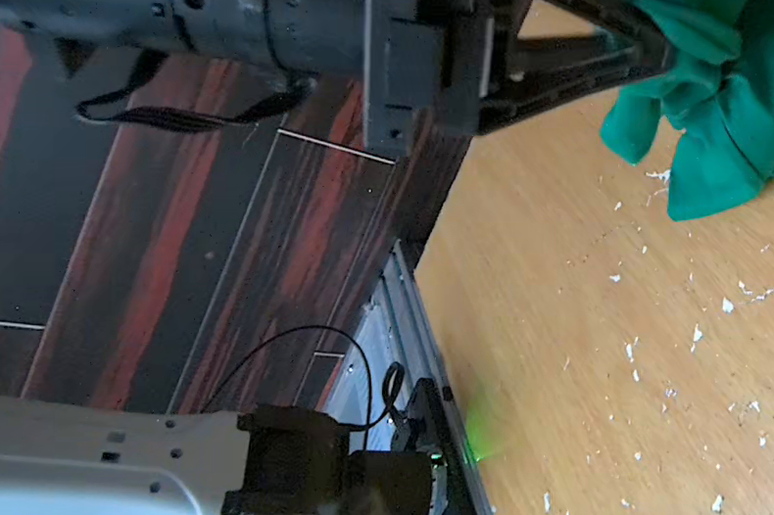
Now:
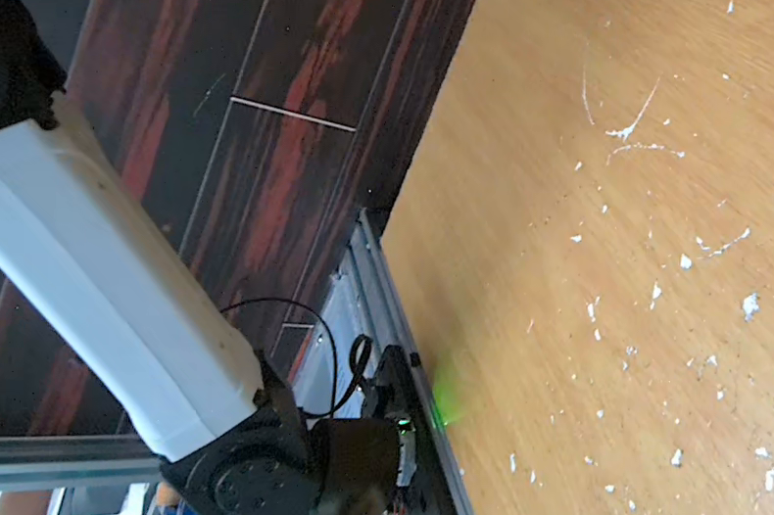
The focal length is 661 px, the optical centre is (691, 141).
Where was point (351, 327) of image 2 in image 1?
[383, 357]
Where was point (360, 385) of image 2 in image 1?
[391, 415]
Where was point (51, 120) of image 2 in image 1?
moved
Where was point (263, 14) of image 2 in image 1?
hidden
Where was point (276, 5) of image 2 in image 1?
hidden
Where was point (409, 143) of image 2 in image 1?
[444, 177]
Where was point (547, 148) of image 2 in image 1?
[586, 187]
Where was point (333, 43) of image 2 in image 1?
hidden
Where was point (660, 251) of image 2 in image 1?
[701, 293]
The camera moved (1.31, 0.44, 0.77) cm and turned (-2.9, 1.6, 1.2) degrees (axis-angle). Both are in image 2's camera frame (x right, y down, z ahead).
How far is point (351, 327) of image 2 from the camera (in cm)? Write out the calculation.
Same point in image 1: (383, 357)
Lens distortion: small, but non-square pixels can throw off triangulation
Depth: about 65.8 cm
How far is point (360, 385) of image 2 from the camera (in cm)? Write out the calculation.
Same point in image 1: (391, 415)
Lens distortion: small, but non-square pixels can throw off triangulation
Depth: about 56.3 cm
